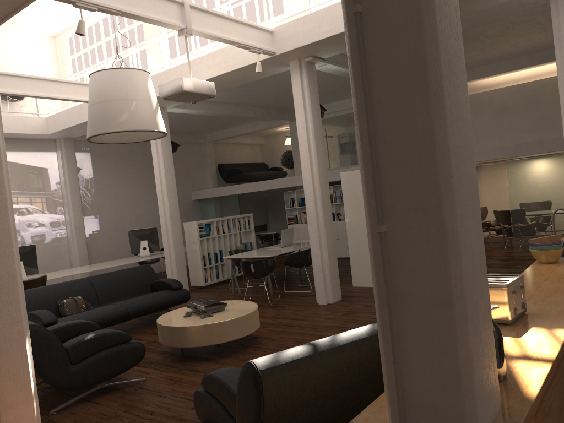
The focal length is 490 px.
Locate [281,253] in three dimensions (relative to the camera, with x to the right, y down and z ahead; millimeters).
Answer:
(-20, 1014, 11753)

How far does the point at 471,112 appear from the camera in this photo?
1459 centimetres

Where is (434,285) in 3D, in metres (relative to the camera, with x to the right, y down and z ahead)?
(0.63, 0.30, 2.02)

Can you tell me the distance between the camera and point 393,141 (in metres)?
2.07

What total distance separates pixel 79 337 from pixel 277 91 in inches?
381

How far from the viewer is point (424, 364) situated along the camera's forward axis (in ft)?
6.80

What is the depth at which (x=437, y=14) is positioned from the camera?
197 cm

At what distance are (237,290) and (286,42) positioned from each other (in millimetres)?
6491

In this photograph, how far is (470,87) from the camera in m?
17.0

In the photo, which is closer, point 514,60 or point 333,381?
point 333,381

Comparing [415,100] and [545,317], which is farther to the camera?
[545,317]

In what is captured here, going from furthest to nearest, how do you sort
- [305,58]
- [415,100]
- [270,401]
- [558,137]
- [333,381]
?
[558,137], [305,58], [333,381], [270,401], [415,100]

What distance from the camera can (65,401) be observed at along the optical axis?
6.20 m

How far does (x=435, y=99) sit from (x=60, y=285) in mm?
9120

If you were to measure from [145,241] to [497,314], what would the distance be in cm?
1304

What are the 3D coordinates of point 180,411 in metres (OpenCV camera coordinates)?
(-1.13, 2.25, 5.48)

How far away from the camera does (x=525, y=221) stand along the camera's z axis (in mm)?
12987

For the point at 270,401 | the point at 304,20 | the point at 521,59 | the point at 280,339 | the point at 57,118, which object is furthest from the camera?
the point at 57,118

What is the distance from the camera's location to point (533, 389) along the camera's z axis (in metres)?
2.40

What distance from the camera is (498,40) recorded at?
11.4m

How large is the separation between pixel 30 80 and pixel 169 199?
423cm

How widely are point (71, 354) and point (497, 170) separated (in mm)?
15777
